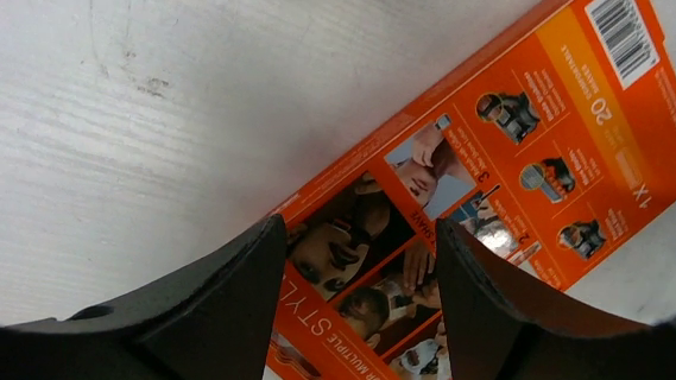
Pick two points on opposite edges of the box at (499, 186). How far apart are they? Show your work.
Actual size ≈ 18.9 cm
Edge pixels: (272, 368), (665, 54)
Size in pixels = √((665 − 272)² + (368 − 54)²) = 503 px
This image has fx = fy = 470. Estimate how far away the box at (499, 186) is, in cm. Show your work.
Depth = focal length × actual size / size in pixels = 470 × 18.9 / 503 = 17.7 cm
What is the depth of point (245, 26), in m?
0.155
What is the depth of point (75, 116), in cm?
15.0
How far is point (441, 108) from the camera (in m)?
0.155
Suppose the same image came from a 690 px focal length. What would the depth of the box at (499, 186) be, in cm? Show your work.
Depth = focal length × actual size / size in pixels = 690 × 18.9 / 503 = 25.9 cm
